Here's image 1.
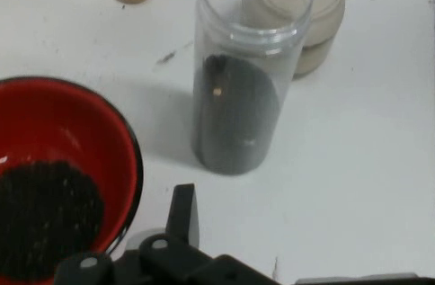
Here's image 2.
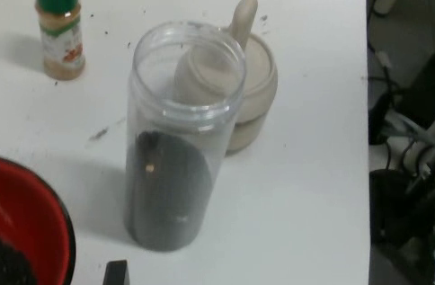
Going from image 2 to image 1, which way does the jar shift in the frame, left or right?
right
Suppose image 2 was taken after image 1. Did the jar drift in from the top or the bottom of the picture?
the top
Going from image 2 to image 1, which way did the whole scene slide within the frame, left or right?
right
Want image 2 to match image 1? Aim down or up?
down
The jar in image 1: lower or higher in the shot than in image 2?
higher
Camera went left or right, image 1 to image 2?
right
